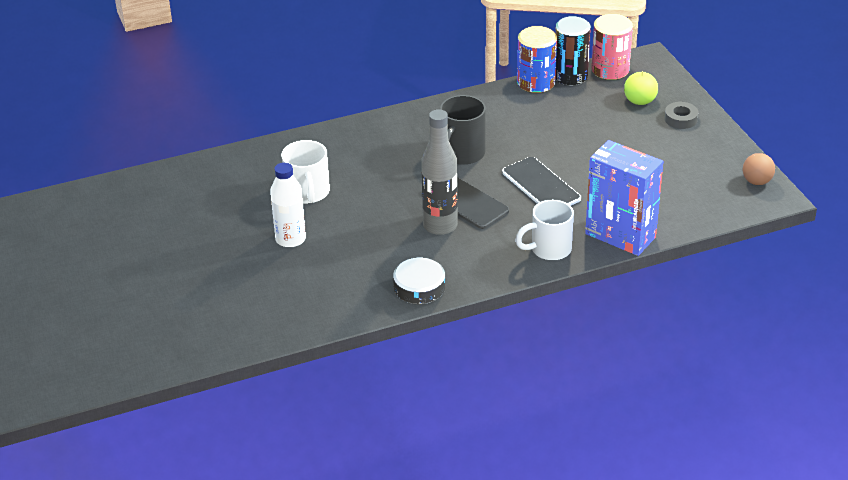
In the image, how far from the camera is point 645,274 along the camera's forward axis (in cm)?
394.2

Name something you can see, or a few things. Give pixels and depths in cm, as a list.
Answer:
- box (623, 197): 254.8 cm
- mug (466, 127): 275.6 cm

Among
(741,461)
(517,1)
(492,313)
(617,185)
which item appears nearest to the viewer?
(617,185)

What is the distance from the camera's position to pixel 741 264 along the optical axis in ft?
13.006

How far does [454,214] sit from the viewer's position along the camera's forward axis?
2645 mm

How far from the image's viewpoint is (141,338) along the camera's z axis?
2.471 metres

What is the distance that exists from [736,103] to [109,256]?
2.419 metres

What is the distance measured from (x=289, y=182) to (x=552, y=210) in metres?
0.447

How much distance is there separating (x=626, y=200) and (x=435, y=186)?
12.57 inches

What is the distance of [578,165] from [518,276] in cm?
32.7

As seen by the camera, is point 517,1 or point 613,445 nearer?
point 613,445

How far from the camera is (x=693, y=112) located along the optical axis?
2.887 m

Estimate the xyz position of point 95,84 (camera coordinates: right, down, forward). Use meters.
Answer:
(-0.994, -0.470, 4.660)

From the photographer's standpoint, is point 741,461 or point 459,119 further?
point 741,461

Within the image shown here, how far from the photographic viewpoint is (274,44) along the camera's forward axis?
4.812 meters

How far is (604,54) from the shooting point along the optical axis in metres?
2.971

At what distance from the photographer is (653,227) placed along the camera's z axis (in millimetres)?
2611

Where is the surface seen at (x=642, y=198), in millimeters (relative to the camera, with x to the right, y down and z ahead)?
(358, -68, 2524)
